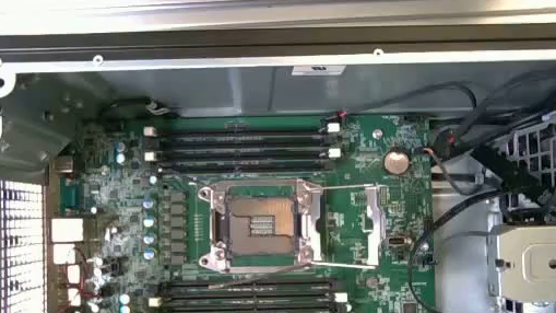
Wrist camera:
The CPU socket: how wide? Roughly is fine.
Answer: ~9 cm
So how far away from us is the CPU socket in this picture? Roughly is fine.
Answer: ~36 cm
